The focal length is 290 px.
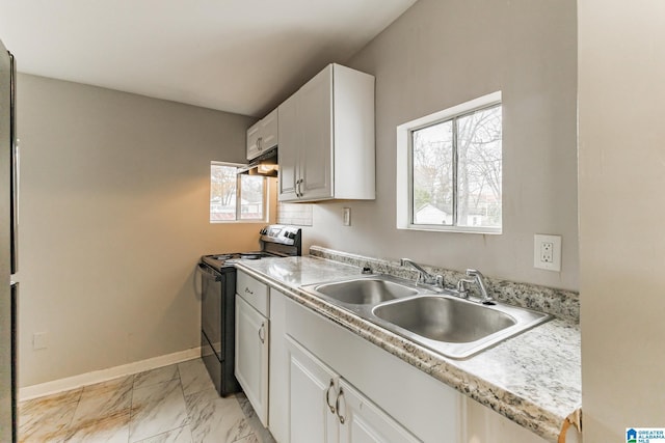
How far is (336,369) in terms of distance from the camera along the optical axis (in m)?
1.05

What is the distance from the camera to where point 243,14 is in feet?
5.08

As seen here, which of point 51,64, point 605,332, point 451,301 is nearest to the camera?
point 605,332

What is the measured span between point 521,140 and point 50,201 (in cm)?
301

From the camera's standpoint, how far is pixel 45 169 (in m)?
2.16

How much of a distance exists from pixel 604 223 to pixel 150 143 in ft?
9.68

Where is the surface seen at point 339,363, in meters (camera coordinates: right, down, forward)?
(0.02, 0.50, 1.03)

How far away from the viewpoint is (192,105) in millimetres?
2709

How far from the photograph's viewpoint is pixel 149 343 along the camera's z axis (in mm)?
2520

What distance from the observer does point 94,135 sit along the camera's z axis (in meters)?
2.31

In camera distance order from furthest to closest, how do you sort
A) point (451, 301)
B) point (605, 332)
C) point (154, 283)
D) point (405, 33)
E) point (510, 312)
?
point (154, 283) > point (405, 33) > point (451, 301) > point (510, 312) > point (605, 332)

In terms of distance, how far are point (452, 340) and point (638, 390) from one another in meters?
0.84

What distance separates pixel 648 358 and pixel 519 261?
79 centimetres

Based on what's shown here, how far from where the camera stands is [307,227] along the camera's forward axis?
258cm

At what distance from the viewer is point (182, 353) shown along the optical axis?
265cm

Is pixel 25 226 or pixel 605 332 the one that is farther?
pixel 25 226

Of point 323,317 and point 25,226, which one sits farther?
point 25,226

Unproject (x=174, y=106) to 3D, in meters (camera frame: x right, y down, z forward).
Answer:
(-1.42, -1.03, 2.63)

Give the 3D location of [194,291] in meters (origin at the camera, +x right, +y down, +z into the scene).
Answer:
(-1.27, 0.64, 2.71)

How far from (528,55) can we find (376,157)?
87 centimetres

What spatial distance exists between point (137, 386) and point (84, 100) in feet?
7.43

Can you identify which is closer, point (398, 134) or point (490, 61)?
point (490, 61)

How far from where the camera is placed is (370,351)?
0.90m
